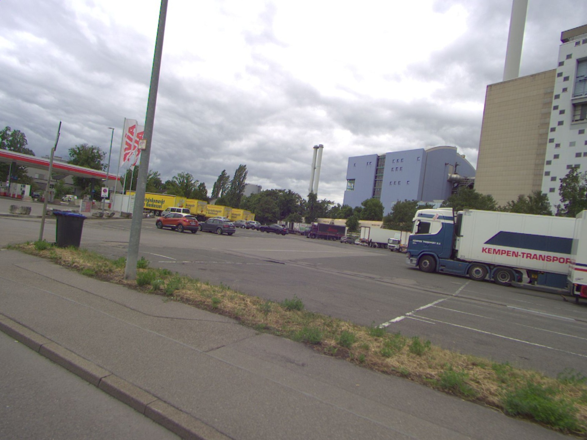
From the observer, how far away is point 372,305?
335 inches

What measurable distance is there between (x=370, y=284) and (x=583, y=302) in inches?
449

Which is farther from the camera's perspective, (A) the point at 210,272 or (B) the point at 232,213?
(B) the point at 232,213

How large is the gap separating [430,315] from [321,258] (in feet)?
49.6

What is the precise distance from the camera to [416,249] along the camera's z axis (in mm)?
22797

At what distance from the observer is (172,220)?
3069cm

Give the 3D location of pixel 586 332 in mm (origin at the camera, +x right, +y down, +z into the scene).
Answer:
(7912, 2918, 9819)

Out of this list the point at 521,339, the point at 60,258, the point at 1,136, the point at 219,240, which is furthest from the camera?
the point at 1,136

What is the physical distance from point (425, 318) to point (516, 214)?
254ft

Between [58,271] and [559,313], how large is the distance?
1626cm

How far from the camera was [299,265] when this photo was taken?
17767 millimetres

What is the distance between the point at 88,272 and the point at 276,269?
7.69m

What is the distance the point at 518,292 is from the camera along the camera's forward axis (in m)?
18.3

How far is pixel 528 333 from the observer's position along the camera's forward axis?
796 centimetres

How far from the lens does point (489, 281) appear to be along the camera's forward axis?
73.1ft

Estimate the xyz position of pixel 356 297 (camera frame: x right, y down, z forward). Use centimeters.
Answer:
(165, 196, 943)

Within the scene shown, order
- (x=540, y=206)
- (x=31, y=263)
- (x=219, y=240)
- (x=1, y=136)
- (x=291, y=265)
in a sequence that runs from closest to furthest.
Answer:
(x=31, y=263)
(x=291, y=265)
(x=219, y=240)
(x=540, y=206)
(x=1, y=136)

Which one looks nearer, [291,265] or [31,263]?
[31,263]

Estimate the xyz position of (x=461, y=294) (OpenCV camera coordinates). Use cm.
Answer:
(712, 304, 1535)

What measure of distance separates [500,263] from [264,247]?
14944 mm

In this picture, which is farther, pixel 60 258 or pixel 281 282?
pixel 281 282

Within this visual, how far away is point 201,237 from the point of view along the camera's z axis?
1119 inches

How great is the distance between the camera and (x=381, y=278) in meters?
17.4
